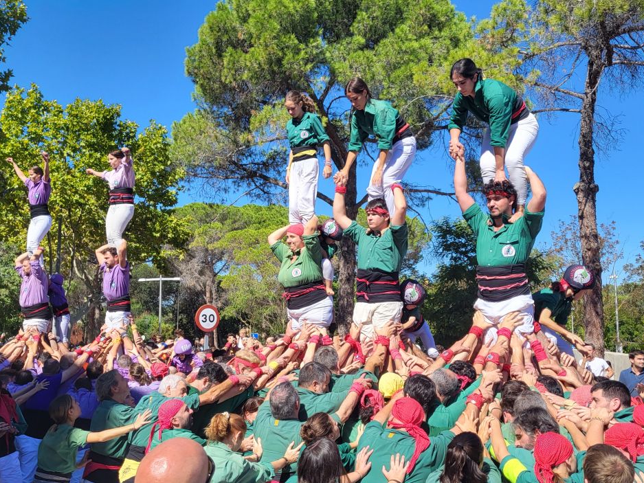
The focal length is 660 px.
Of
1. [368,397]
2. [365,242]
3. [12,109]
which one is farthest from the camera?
[12,109]

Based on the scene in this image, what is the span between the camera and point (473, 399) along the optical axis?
14.7 ft

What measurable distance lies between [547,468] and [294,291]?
183 inches

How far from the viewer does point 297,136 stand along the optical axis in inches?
327

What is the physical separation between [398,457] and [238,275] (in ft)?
92.9

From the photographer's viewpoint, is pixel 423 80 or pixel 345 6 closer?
pixel 423 80

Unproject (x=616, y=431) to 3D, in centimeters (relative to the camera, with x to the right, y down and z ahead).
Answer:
(162, 105, 362)

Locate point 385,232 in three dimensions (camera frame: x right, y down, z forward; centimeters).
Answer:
(65, -9, 681)

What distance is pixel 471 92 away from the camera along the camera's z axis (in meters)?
6.08

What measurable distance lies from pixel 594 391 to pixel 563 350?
327cm

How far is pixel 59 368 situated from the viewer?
6259 millimetres

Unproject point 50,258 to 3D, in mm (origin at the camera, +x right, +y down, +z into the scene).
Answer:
(-8893, 563, 21596)

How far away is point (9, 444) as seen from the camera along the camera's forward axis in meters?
5.38

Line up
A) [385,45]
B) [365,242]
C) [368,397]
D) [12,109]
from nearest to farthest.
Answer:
[368,397] < [365,242] < [385,45] < [12,109]

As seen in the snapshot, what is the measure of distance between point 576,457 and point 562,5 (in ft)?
36.9

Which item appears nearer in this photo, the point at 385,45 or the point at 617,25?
the point at 617,25

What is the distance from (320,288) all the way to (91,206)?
15998 mm

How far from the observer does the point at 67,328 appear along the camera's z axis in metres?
11.6

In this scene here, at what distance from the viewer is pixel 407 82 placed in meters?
15.0

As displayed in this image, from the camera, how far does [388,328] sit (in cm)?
659

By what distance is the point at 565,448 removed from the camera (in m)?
3.37

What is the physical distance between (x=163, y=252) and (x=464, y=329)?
1327 centimetres

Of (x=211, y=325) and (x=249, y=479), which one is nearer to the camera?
(x=249, y=479)
